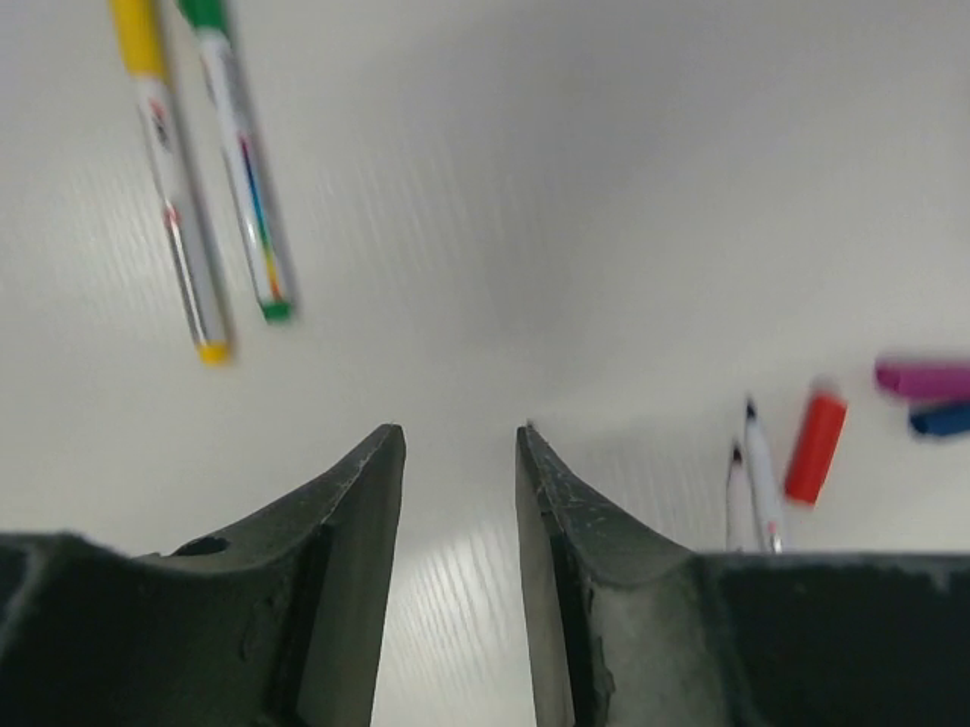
Is it false that the red cap near (823,420) sits right of the photo's centre? no
Would the red cap near (823,420) sit on the left once the photo is rotated through 180 degrees? yes
